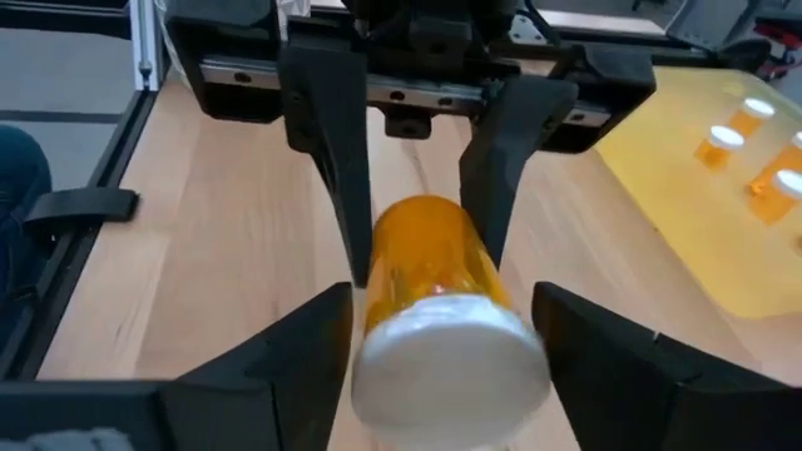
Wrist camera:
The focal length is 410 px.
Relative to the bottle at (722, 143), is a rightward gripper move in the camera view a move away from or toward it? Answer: toward
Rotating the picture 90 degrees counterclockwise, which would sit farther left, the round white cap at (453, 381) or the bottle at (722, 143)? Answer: the bottle
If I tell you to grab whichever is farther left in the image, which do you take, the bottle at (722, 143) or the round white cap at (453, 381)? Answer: the round white cap
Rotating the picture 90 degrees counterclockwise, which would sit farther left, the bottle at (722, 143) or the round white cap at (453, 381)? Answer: the bottle
